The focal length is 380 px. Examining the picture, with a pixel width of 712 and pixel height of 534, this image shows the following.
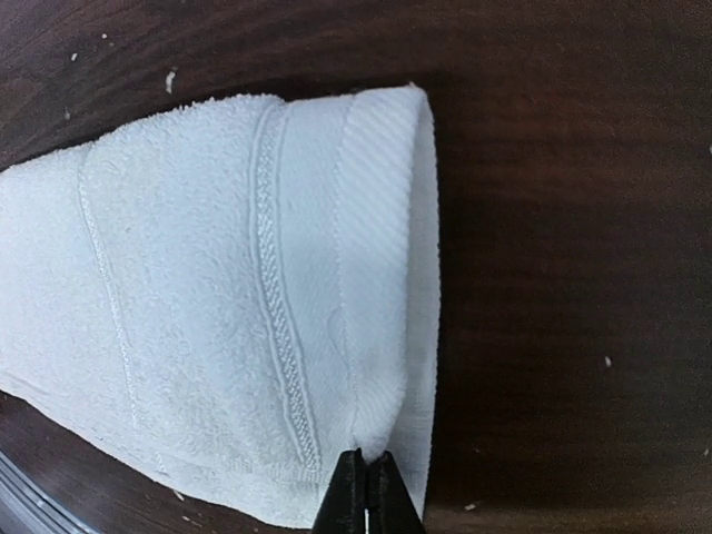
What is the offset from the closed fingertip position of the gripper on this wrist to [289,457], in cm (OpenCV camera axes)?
(-2.2, 0.0, 0.3)

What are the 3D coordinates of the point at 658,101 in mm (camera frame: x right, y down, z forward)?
(71, -39, 65)

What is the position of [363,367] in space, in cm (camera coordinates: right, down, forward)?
(0.0, 2.2, 8.0)

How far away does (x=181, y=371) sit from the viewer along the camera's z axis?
99mm

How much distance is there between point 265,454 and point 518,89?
117 millimetres

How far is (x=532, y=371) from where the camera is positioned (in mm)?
84

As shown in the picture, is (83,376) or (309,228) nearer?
(309,228)

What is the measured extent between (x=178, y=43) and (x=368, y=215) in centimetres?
8.6

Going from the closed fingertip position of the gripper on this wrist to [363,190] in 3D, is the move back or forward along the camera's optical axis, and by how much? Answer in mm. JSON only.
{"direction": "back", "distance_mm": 20}

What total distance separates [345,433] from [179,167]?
3.04 inches

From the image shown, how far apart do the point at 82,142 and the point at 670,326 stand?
0.20m

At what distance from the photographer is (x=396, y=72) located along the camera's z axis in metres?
0.08

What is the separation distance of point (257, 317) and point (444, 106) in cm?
6.5

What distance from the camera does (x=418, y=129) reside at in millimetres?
68

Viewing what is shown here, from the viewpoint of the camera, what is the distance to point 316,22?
8.3 centimetres

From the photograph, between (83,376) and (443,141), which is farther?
(83,376)

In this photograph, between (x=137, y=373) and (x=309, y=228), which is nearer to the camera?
(x=309, y=228)

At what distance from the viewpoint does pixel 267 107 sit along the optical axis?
0.08 m

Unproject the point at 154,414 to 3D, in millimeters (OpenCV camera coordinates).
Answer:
(-72, 52, 110)

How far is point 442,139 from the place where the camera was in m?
0.08

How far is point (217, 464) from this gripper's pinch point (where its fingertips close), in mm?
52

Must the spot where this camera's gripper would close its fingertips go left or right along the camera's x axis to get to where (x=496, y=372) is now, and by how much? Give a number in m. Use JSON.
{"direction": "right", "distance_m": 0.032}

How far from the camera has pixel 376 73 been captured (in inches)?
3.23

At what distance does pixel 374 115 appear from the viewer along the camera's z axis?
0.226 ft

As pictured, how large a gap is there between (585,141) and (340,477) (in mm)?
95
